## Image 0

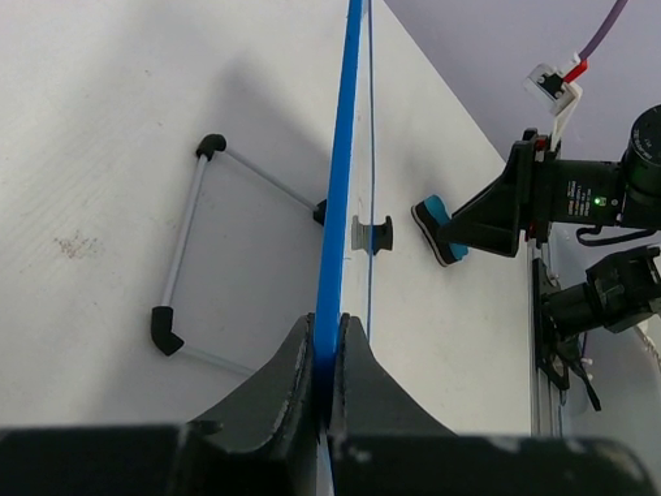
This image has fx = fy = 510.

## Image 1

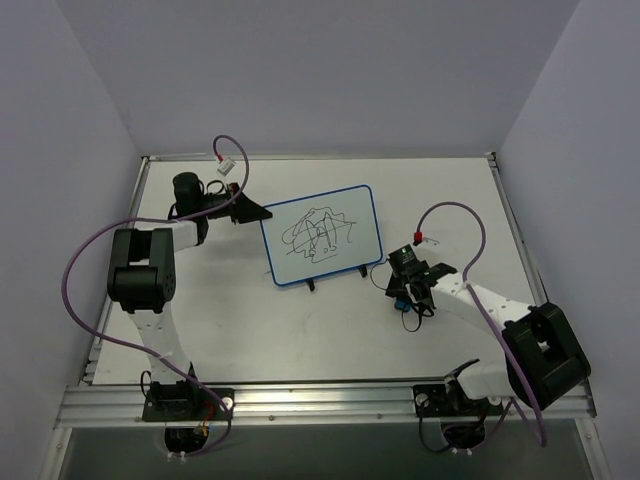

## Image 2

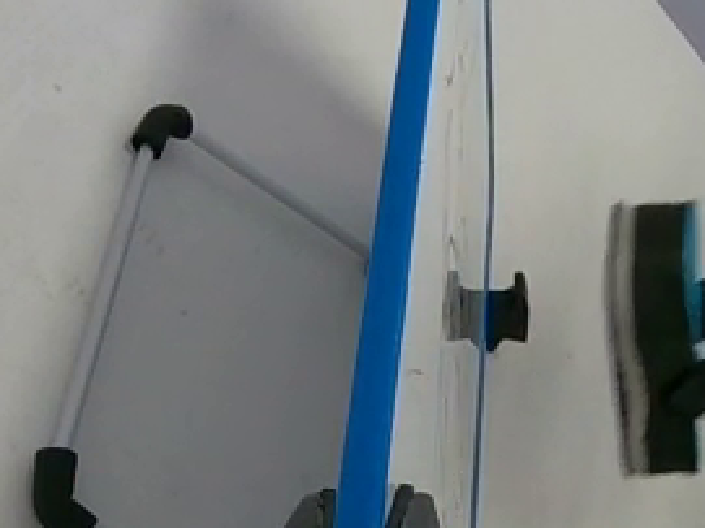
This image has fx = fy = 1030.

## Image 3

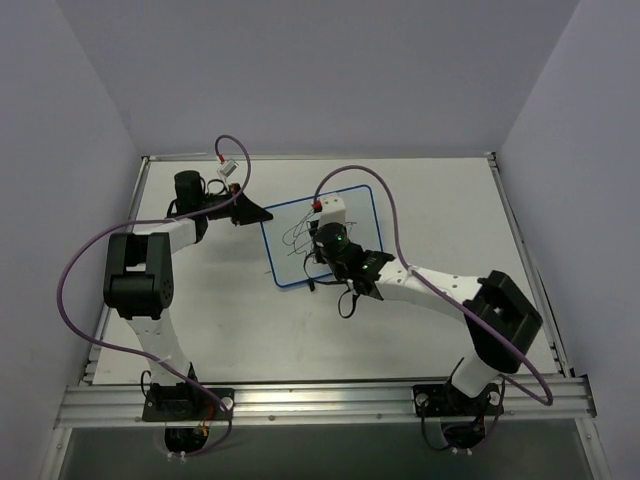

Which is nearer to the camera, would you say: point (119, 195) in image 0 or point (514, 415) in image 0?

point (119, 195) in image 0

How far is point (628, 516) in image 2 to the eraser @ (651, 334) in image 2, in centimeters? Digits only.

24.1

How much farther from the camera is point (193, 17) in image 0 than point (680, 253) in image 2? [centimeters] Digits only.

16.9

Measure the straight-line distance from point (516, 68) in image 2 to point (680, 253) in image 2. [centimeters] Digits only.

34.8

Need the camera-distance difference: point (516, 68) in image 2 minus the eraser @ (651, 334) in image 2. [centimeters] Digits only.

32.8

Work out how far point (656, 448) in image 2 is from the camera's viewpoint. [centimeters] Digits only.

24.9

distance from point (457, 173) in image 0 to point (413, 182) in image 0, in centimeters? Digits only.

13.0

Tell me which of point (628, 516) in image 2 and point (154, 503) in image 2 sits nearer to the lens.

point (154, 503) in image 2

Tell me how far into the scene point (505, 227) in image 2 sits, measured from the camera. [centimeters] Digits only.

48.2

